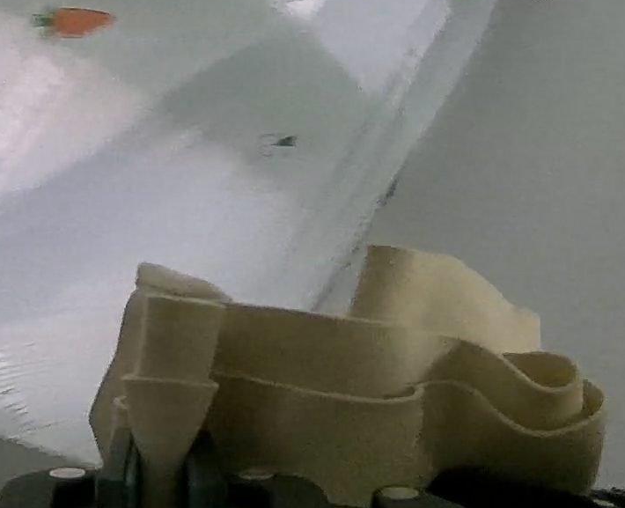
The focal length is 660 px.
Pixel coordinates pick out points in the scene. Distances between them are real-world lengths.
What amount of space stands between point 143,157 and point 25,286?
0.175 metres

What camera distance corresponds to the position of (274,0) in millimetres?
670

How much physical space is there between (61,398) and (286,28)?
1.579ft

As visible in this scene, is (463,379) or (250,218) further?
(250,218)

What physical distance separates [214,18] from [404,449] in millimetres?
562

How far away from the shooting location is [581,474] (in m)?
0.156

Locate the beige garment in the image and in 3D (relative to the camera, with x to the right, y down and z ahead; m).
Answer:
[341,380], at (0.008, 0.031, 0.160)

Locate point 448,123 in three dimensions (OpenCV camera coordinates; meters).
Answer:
(0.199, -0.184, 0.920)

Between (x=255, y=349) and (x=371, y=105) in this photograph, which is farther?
(x=371, y=105)

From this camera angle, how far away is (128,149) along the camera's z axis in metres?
0.617

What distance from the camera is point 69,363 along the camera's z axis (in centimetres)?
67.5

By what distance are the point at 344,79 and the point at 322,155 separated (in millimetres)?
97

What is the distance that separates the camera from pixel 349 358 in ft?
0.528

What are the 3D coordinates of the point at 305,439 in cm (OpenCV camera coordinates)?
(-0.1, 4.4, 15.3)

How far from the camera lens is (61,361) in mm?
670

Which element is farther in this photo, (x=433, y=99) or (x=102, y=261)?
(x=433, y=99)

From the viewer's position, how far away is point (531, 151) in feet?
2.759

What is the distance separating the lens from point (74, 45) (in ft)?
1.766
